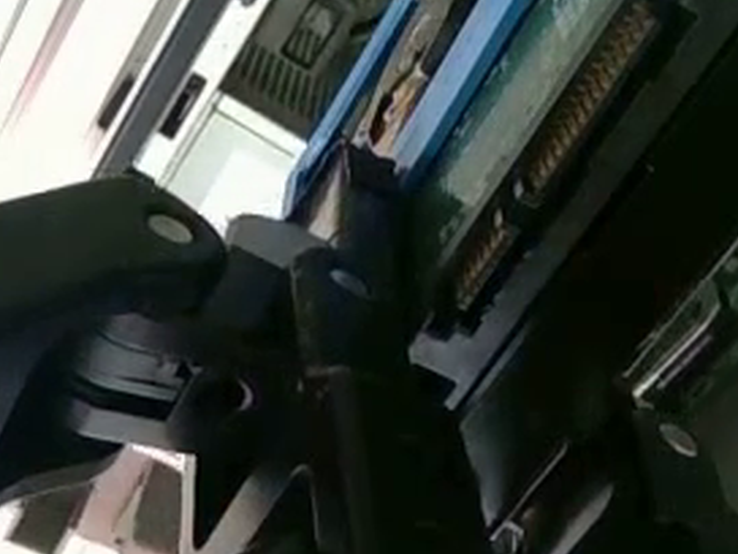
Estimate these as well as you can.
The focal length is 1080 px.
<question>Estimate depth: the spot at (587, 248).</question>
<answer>approx. 4.9 inches</answer>
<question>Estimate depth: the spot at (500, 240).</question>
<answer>approx. 5.0 inches</answer>
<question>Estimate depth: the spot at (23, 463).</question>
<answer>approx. 3.9 inches</answer>
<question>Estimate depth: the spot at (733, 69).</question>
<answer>approx. 4.5 inches</answer>
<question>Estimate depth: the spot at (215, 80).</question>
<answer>approx. 14.7 inches</answer>
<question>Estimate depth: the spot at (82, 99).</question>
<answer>approx. 22.1 inches</answer>
